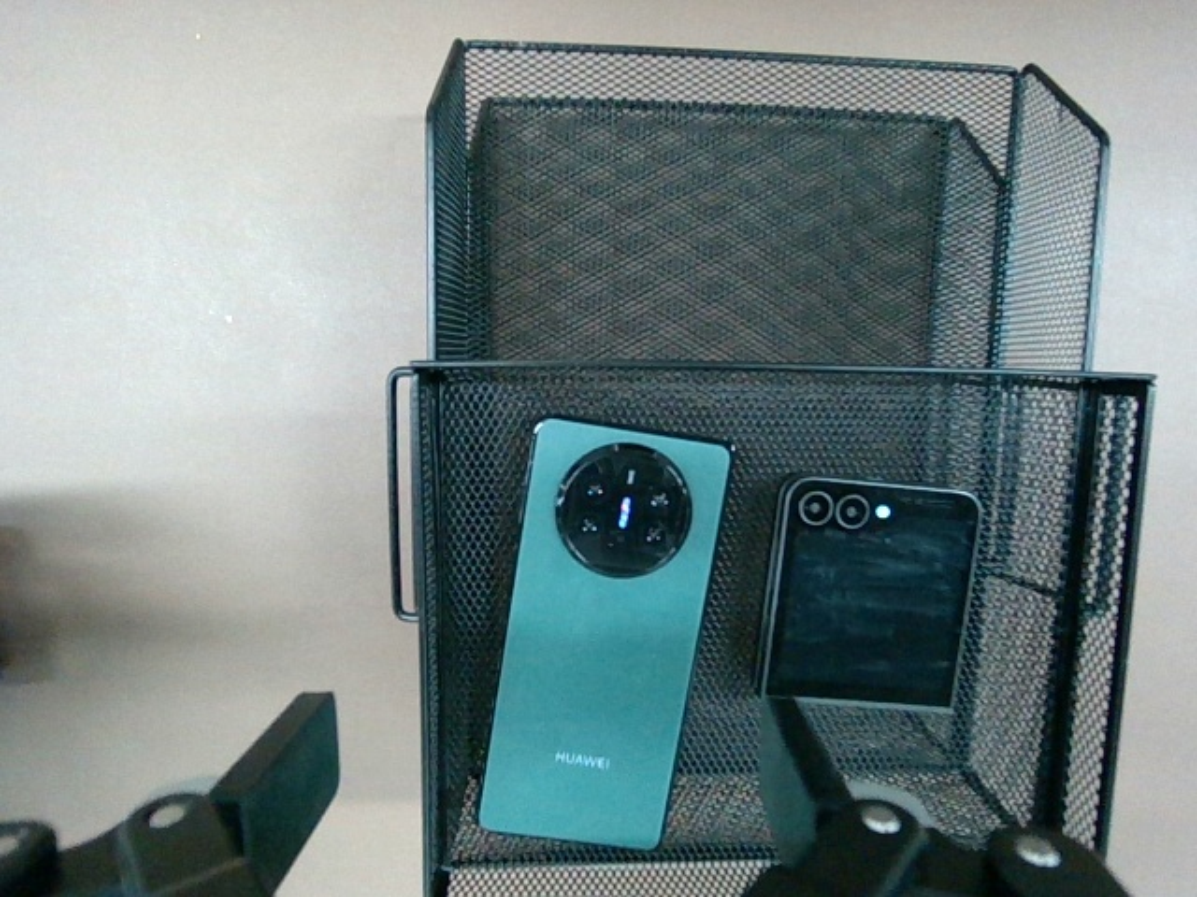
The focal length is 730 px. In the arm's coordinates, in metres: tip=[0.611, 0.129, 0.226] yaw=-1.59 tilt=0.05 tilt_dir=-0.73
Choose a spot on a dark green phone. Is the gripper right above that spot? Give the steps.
Dark green phone: at (606, 636)
Spot straight below the gripper: (561, 600)
Error right in the image ≈ 0.015 m
Error up in the image ≈ -0.013 m
Image right, in the arm's axes = (cos(yaw), sin(yaw)) = (cos(-1.59), sin(-1.59)) = (-0.019, -1.000)
Image up, in the arm's axes = (-sin(yaw), cos(yaw)) = (1.000, -0.019)
Move = error right · image right + error up · image up = 0.015 · (-0.019, -1.000) + (-0.013) · (1.000, -0.019) = (-0.013, -0.015) m
New position = tip + move = (0.611, 0.129) + (-0.013, -0.015) = (0.598, 0.114) m
Distance to move = √((-0.013)² + (-0.015)²) = 0.01985 m
Lined up (within 0.02 m)? 0.01985 < 0.02, so yes
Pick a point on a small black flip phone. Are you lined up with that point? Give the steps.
Small black flip phone: at (870, 591)
Spot straight below the gripper: (561, 600)
Error right in the image ≈ 0.111 m
Error up in the image ≈ 0.001 m
Image right, in the arm's axes = (cos(yaw), sin(yaw)) = (cos(-1.59), sin(-1.59)) = (-0.019, -1.000)
Image up, in the arm's axes = (-sin(yaw), cos(yaw)) = (1.000, -0.019)
Move = error right · image right + error up · image up = 0.111 · (-0.019, -1.000) + 0.001 · (1.000, -0.019) = (-0.001, -0.111) m
New position = tip + move = (0.611, 0.129) + (-0.001, -0.111) = (0.610, 0.018) m
Distance to move = √((-0.001)² + (-0.111)²) = 0.111 m
Lined up (within 0.02 m)? 0.111 ≥ 0.02, so no
